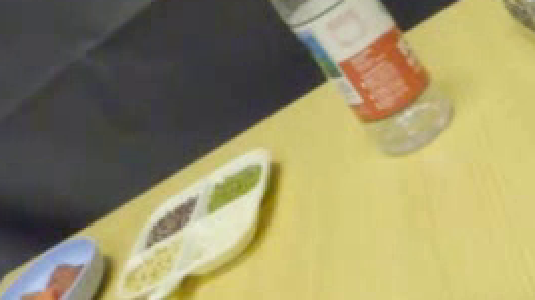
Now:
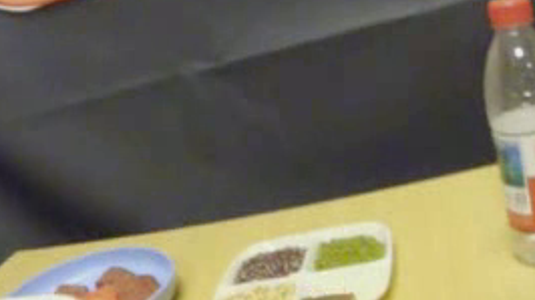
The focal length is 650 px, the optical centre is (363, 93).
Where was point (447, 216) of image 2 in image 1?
[322, 121]
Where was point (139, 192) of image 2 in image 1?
[87, 181]
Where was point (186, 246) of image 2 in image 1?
[116, 225]
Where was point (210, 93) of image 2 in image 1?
[107, 67]
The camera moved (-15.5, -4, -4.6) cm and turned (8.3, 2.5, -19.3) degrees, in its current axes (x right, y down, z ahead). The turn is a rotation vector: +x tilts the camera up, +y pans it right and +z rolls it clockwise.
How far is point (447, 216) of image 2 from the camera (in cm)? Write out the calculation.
In image 1: (322, 121)
Lens distortion: too large to triangulate
Estimated depth ≈ 61.8 cm
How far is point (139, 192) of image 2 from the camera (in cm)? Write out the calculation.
In image 1: (87, 181)
Lens distortion: too large to triangulate
Estimated depth ≈ 86.3 cm
